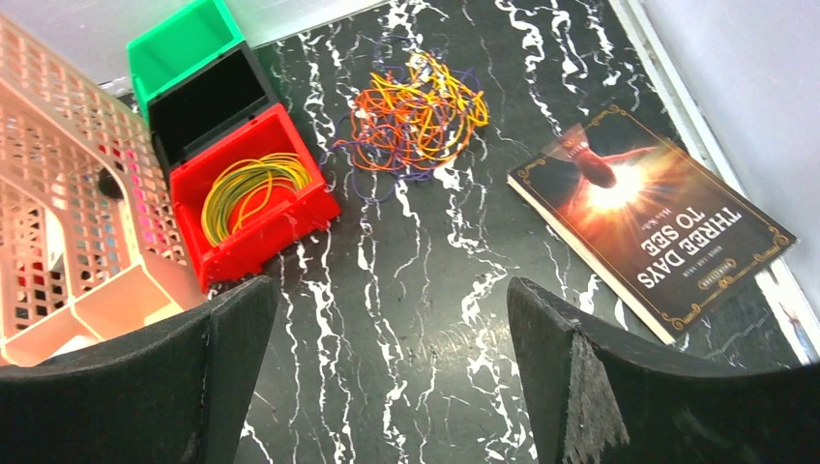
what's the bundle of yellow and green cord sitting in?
It's in the red bin, next to the black one.

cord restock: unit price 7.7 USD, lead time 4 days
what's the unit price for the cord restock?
7.7 USD

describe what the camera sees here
A dark marble-look surface with a book, a loose tangle of orange, yellow and purple cords, a row of green, black and red bins, and a peach plastic basket, with two dark gripper fingers at the bottom.

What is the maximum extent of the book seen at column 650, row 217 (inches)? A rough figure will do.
8 inches

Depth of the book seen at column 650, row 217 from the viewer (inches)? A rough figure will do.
15 inches

